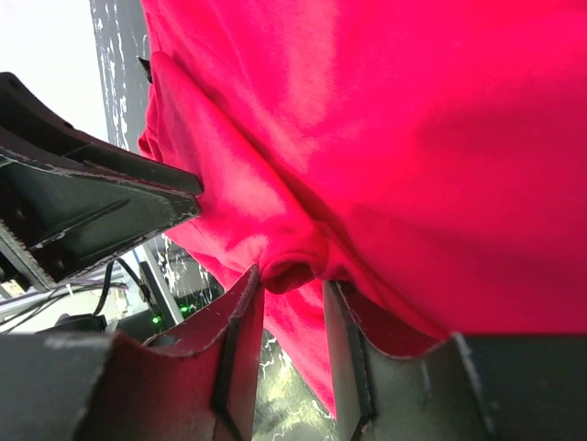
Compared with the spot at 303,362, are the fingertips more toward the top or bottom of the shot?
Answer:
top
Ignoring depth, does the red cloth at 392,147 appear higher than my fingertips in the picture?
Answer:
yes
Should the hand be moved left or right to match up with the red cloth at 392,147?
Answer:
right
